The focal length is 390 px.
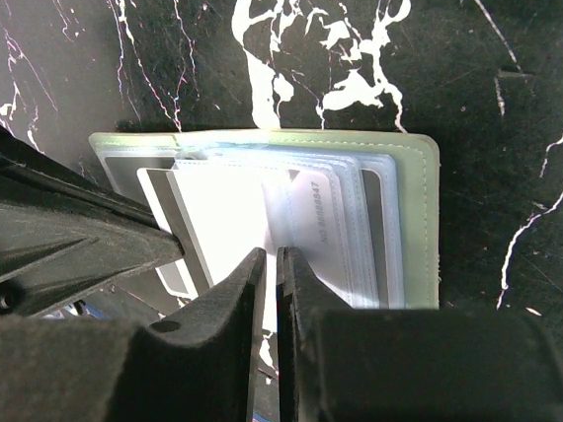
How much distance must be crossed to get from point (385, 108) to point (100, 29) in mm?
119

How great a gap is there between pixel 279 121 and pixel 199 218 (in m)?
0.054

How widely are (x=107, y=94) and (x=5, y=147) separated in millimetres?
46

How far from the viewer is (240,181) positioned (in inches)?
5.48

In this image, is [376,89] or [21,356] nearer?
[21,356]

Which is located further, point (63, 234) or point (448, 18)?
point (63, 234)

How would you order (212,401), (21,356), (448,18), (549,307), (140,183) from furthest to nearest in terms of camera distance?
(140,183), (549,307), (448,18), (212,401), (21,356)

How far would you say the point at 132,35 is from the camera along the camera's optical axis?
0.147m

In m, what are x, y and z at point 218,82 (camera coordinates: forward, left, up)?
(0.138, 0.022, 0.046)

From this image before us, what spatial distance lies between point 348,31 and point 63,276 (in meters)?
0.149

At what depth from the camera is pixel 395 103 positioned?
4.26 inches

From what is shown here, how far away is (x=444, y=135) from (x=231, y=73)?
7.3 centimetres

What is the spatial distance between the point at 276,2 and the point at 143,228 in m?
0.103

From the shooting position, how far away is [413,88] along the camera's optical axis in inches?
4.07

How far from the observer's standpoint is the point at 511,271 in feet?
0.384

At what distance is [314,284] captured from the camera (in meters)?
0.100

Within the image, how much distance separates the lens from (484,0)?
0.085 meters

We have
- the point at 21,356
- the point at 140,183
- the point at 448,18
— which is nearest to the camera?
the point at 21,356

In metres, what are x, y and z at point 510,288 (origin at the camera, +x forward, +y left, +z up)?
(0.120, -0.073, -0.025)

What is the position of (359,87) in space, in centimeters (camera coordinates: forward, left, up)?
(11.1, -2.2, 3.6)

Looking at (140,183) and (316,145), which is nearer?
(316,145)

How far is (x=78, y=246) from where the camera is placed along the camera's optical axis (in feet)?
0.517

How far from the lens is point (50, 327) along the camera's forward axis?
0.109 ft
